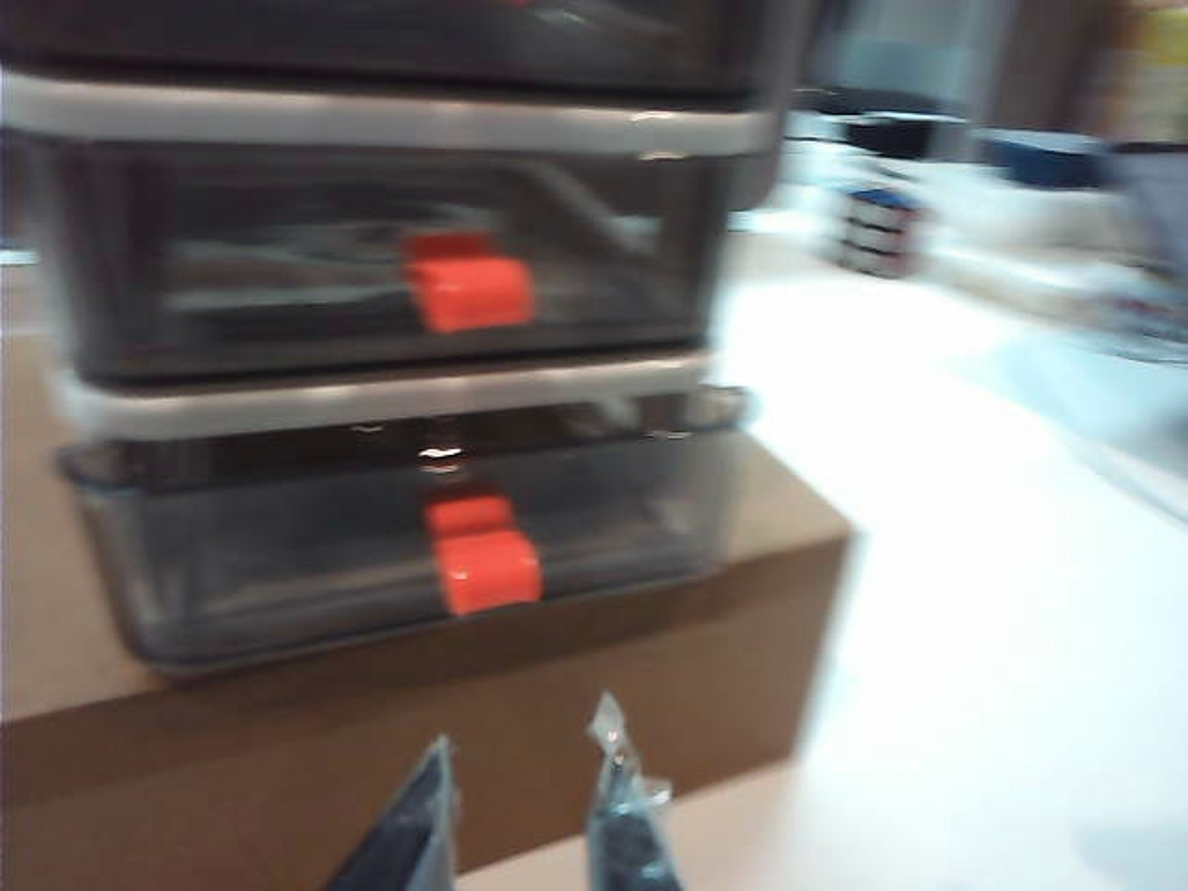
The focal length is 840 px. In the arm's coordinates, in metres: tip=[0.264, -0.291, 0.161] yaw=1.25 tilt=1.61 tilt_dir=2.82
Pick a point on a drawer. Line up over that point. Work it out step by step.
Drawer: pixel (411, 541)
Spot straight below the gripper: below the image
Offset right in the image ≈ -0.032 m
Offset up in the image ≈ 0.086 m
Image right, in the arm's axes = (cos(yaw), sin(yaw)) = (cos(1.25), sin(1.25)) = (0.315, 0.949)
Image up, in the arm's axes = (-sin(yaw), cos(yaw)) = (-0.949, 0.315)
Move = offset right × image right + offset up × image up = -0.032 × (0.315, 0.949) + 0.086 × (-0.949, 0.315) = (-0.092, -0.003) m
Goal = tip + move = (0.264, -0.291) + (-0.092, -0.003) = (0.172, -0.294) m
Distance to move = √((-0.092)² + (-0.003)²) = 0.092 m
Already lined up (within 0.02 m)? 0.092 ≥ 0.02, so no
